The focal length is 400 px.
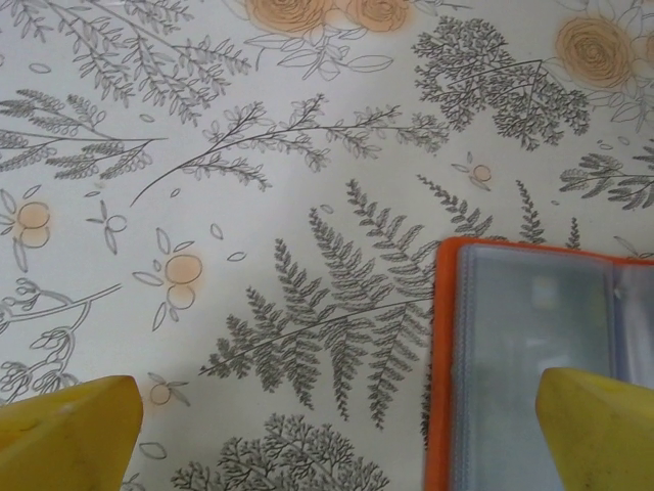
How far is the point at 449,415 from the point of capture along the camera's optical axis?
5.59 inches

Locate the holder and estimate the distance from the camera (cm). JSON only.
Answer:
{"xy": [531, 348], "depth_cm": 15.1}

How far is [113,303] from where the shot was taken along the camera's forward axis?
0.140m

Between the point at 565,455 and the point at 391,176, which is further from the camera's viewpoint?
the point at 391,176

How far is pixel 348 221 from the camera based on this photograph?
156 mm

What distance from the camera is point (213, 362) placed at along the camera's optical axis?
139mm

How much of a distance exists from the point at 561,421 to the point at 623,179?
5.40 inches

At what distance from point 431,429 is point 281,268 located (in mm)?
79

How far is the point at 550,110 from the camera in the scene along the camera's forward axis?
0.179 metres

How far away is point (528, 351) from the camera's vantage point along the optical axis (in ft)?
0.496

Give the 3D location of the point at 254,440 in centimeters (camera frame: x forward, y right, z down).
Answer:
(13.5, -2.6, 6.6)

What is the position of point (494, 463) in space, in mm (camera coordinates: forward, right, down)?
(141, 58, 78)

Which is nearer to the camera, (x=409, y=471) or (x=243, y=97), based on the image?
(x=409, y=471)

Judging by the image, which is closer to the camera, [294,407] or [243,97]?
[294,407]

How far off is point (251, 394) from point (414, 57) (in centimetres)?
15.6

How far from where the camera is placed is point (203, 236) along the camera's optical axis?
0.488 feet

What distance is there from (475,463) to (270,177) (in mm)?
129

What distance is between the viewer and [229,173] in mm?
156
